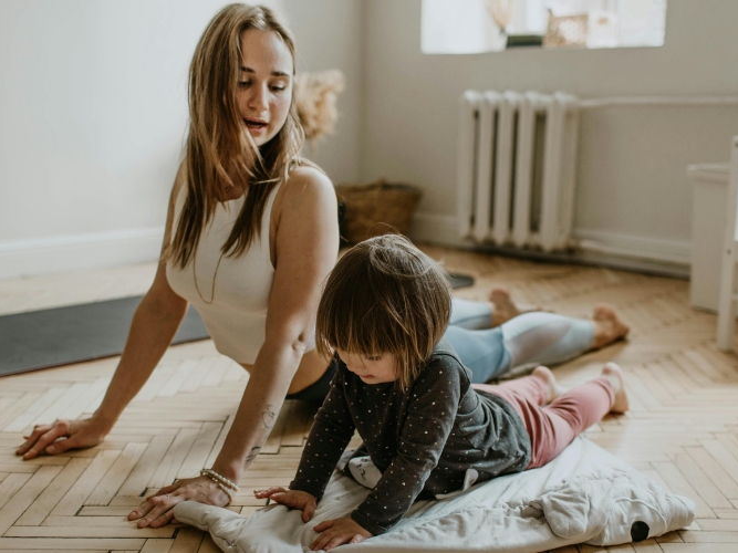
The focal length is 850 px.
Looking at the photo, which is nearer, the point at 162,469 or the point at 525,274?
the point at 162,469

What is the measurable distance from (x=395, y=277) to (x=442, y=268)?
0.37 feet

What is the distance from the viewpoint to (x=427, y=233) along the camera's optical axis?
4.59 metres

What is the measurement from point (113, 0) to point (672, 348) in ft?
8.86

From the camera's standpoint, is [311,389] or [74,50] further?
[74,50]

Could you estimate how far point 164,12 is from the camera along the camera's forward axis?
12.6ft

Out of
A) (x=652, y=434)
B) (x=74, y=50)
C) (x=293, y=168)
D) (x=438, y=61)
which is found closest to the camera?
(x=293, y=168)

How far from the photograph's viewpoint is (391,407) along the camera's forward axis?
137cm

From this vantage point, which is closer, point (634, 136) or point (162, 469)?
point (162, 469)

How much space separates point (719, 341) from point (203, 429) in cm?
162

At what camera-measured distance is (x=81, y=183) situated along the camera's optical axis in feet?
12.1

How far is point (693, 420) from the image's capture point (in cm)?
203

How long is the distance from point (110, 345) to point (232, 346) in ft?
2.96

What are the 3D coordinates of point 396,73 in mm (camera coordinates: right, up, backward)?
(148, 1087, -4532)

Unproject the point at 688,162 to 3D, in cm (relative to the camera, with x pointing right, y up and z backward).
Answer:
(133, 48, -353)

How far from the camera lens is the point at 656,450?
185cm

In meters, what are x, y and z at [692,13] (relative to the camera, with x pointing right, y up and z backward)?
(1.29, 1.05, -3.39)

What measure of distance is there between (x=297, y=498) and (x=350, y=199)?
115 inches

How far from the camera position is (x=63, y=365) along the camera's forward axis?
2384 mm

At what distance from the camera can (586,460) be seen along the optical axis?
1680 millimetres

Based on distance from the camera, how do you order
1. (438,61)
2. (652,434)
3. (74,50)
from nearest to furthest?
(652,434)
(74,50)
(438,61)

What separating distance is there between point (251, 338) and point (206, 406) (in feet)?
1.45

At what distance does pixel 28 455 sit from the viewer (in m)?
1.75
